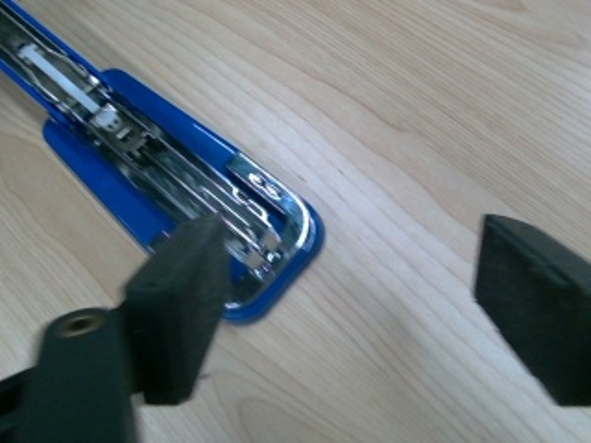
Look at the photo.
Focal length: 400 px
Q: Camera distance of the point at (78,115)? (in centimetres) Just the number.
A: 16.9
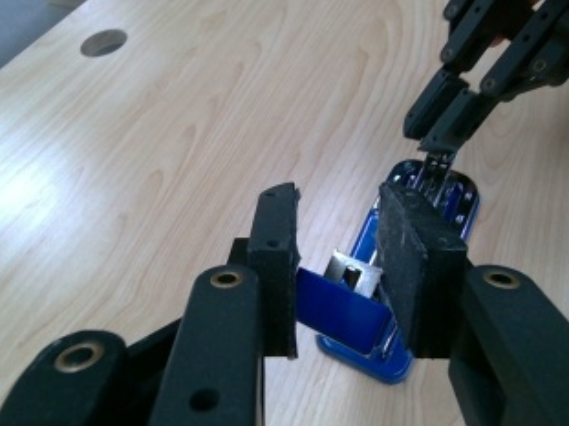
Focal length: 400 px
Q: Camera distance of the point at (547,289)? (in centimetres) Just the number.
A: 20.8
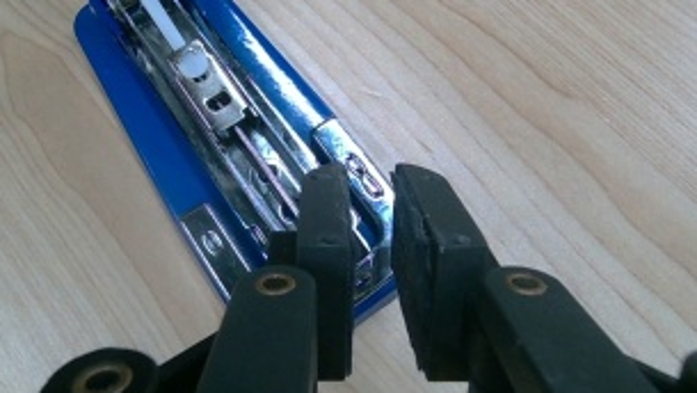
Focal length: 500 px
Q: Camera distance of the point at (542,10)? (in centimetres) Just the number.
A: 17.2
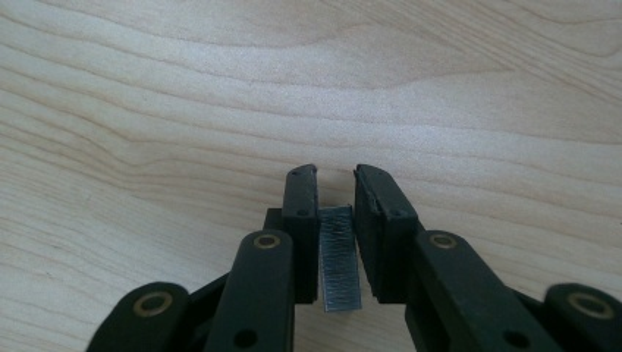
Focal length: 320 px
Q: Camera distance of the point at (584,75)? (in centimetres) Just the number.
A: 11.6
